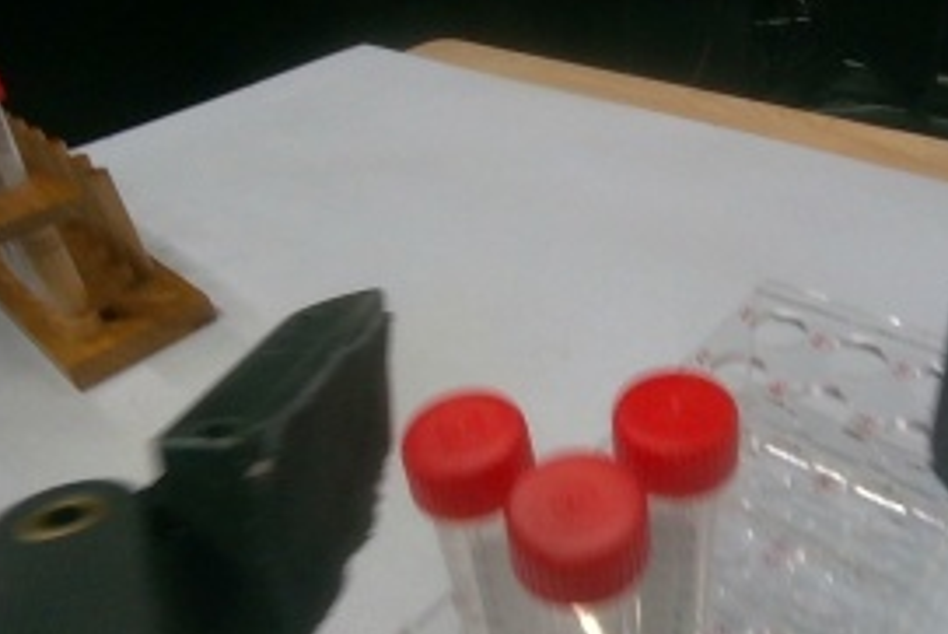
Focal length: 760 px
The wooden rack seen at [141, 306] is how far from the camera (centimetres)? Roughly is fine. 37
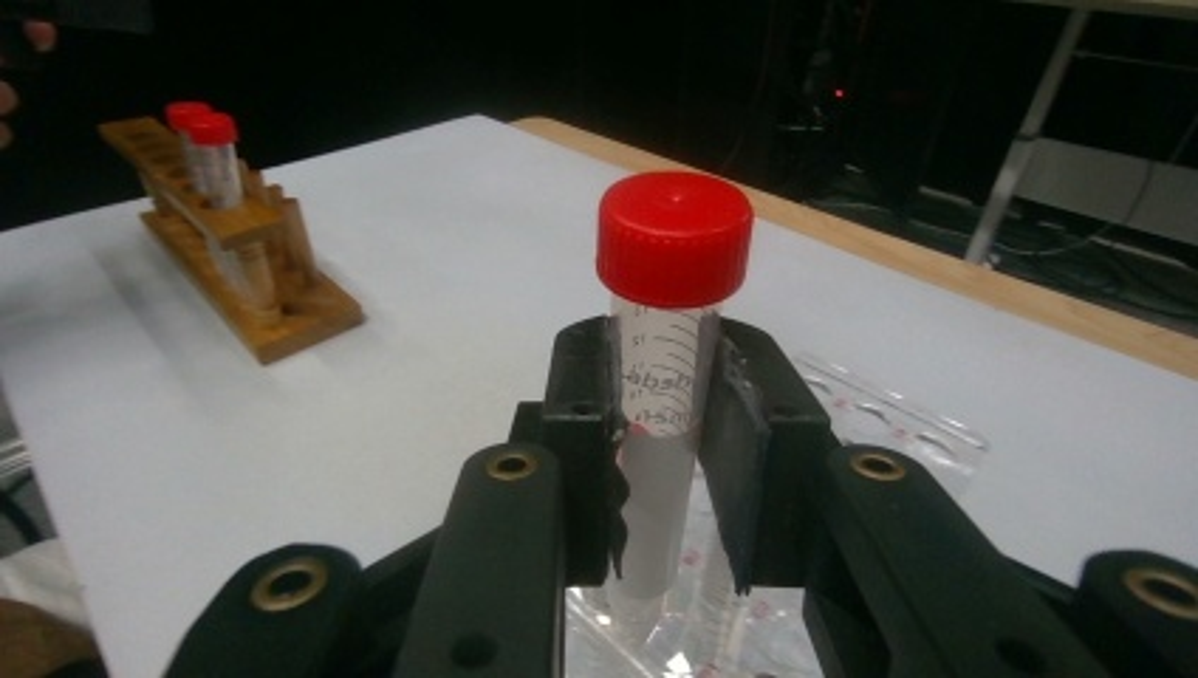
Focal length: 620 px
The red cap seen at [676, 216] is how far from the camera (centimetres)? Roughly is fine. 7
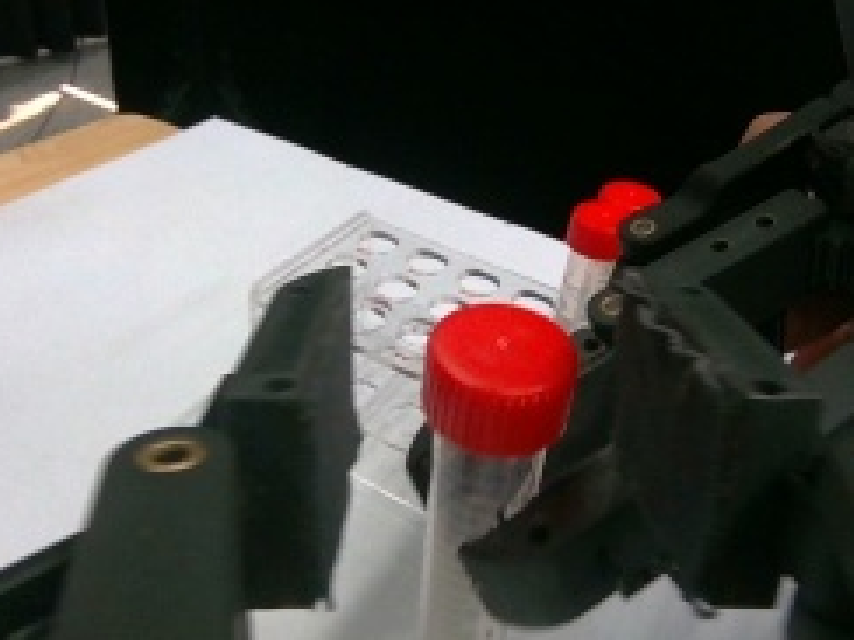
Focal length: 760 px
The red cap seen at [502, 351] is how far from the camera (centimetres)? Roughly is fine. 12
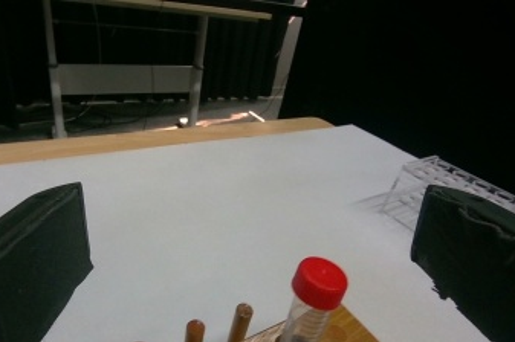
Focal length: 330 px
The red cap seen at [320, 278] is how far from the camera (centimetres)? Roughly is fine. 13
